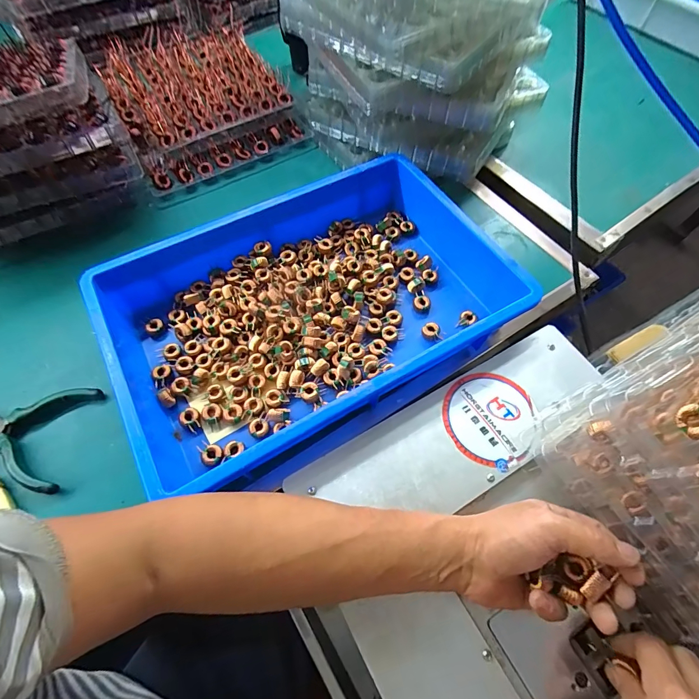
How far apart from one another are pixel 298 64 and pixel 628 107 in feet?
2.03

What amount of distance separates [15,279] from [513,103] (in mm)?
752

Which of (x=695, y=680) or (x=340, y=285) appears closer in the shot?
(x=695, y=680)

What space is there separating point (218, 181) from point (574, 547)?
0.64 meters

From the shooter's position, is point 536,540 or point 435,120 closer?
point 536,540

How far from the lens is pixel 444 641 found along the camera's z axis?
301 mm

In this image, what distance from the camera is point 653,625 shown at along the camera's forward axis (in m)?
0.29

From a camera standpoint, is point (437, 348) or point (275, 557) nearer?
point (275, 557)

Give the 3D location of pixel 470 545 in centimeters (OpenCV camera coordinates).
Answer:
(9.0, 14.7, 28.1)

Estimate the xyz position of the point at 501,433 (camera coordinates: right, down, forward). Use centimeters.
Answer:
(15.2, 8.4, 37.5)

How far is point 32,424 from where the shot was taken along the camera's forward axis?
408 mm

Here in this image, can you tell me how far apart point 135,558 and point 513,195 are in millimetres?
704

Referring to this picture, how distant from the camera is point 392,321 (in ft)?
1.52

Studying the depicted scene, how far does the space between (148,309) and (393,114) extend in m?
0.43

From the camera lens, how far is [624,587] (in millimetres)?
269

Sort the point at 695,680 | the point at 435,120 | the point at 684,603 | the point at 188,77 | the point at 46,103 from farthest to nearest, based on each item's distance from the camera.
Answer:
1. the point at 188,77
2. the point at 435,120
3. the point at 46,103
4. the point at 684,603
5. the point at 695,680

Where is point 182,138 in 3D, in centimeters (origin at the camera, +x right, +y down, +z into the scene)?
(-25.9, -32.9, 58.4)

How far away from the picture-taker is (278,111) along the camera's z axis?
0.61 m

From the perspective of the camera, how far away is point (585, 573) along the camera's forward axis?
282 millimetres

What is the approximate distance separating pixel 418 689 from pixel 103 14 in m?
1.05

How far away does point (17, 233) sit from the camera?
0.49 meters

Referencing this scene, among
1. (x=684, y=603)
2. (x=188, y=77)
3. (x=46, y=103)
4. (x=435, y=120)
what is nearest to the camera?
(x=684, y=603)

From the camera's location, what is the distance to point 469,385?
39.8 cm
